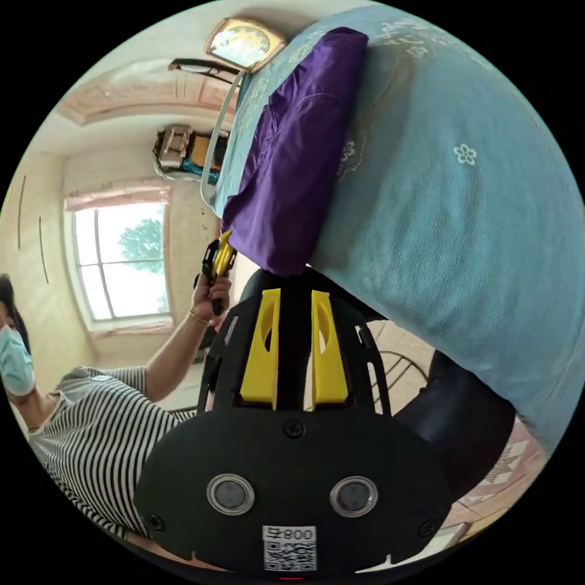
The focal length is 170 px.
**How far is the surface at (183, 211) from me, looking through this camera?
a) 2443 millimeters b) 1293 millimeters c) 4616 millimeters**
a

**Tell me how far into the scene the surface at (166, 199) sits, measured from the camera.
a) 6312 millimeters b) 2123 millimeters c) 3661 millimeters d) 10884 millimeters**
b

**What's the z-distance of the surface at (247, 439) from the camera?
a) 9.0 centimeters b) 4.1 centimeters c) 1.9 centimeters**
b

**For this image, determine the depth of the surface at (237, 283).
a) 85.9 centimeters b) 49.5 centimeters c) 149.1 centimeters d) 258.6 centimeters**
d

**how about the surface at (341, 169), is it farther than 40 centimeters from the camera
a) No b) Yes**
a

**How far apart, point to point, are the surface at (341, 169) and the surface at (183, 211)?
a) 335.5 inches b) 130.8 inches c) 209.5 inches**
b

